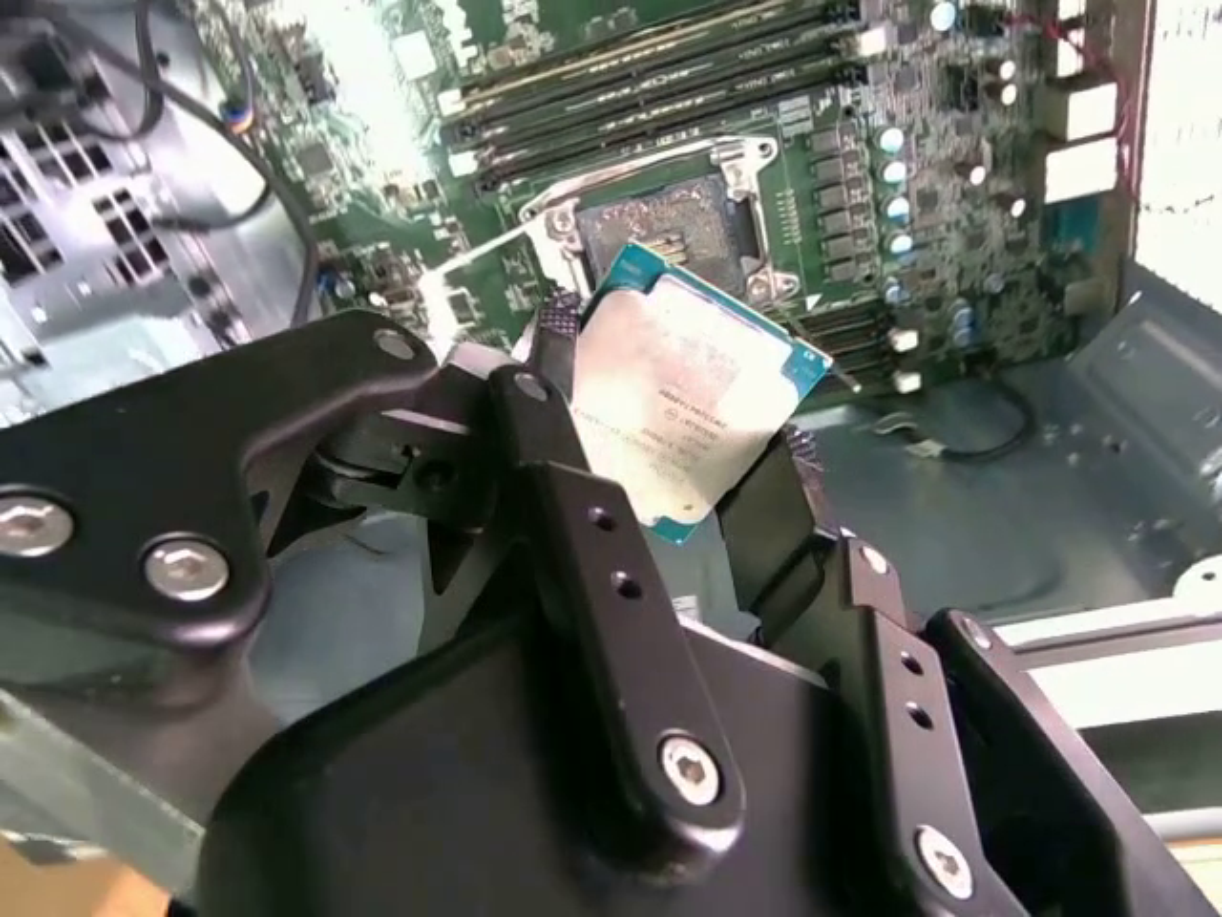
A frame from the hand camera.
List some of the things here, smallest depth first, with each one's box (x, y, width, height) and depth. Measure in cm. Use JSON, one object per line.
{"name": "black cable", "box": [208, 0, 50, 111], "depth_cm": 27.4}
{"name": "black cable", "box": [76, 0, 90, 141], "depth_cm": 27.4}
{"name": "green motherboard", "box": [218, 0, 876, 392], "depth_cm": 28.9}
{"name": "black cable", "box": [874, 374, 165, 90], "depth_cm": 32.2}
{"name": "black cable", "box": [151, 181, 124, 52], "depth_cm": 32.5}

